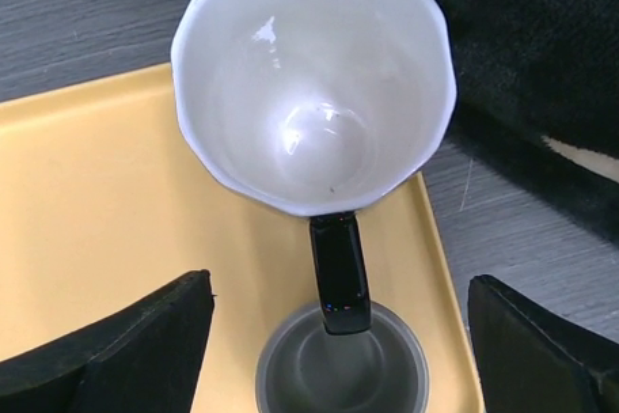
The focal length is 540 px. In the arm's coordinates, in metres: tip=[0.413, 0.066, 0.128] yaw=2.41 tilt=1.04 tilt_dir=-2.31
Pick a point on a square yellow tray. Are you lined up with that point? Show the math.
Square yellow tray: at (68, 201)
Where the gripper would land if it went straight down: (337, 286)
Error right in the image ≈ -0.131 m
Error up in the image ≈ 0.045 m
Image right, in the arm's axes = (cos(yaw), sin(yaw)) = (cos(2.41), sin(2.41)) = (-0.744, 0.668)
Image up, in the arm's axes = (-sin(yaw), cos(yaw)) = (-0.668, -0.744)
Move = error right · image right + error up · image up = -0.131 · (-0.744, 0.668) + 0.045 · (-0.668, -0.744) = (0.067, -0.121) m
New position = tip + move = (0.413, 0.066) + (0.067, -0.121) = (0.480, -0.055) m
Distance to move = √(0.067² + (-0.121)²) = 0.138 m
Lined up (within 0.02 m)? 0.138 ≥ 0.02, so no
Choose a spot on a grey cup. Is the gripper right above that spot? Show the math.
Grey cup: at (342, 401)
Where the gripper would land if it went straight down: (337, 286)
Error right in the image ≈ 0.003 m
Error up in the image ≈ -0.048 m
Image right, in the arm's axes = (cos(yaw), sin(yaw)) = (cos(2.41), sin(2.41)) = (-0.744, 0.668)
Image up, in the arm's axes = (-sin(yaw), cos(yaw)) = (-0.668, -0.744)
Move = error right · image right + error up · image up = 0.003 · (-0.744, 0.668) + (-0.048) · (-0.668, -0.744) = (0.030, 0.038) m
New position = tip + move = (0.413, 0.066) + (0.030, 0.038) = (0.443, 0.104) m
Distance to move = √(0.030² + 0.038²) = 0.048 m
Lined up (within 0.02 m)? 0.048 ≥ 0.02, so no
